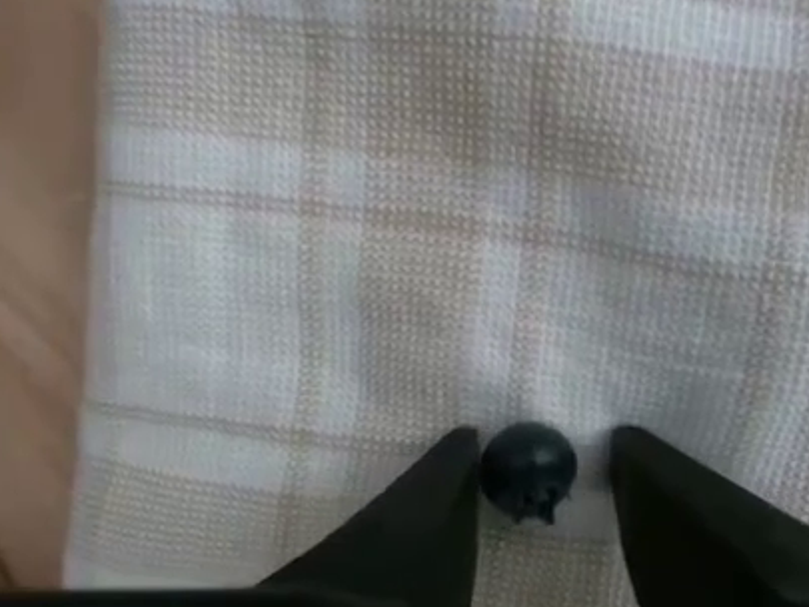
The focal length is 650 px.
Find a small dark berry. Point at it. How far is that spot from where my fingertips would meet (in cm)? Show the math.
Where the fingertips would meet: pixel (556, 453), depth ≈ 10.9 cm
Small dark berry: pixel (528, 472), depth ≈ 9.9 cm
Ahead = object depth - fingertip depth = 9.9 - 10.9 = -1.0 cm
Right of the fingertips ≈ -0.5 cm
Down from the fingertips ≈ 0.1 cm
Distance = sqrt(ahead^2 + right^2 + down^2) = sqrt((-1.0)^2 + (-0.5)^2 + 0.1^2) = 1.1 cm
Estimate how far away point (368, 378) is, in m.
0.109
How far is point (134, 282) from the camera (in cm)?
11.0
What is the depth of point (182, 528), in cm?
11.5
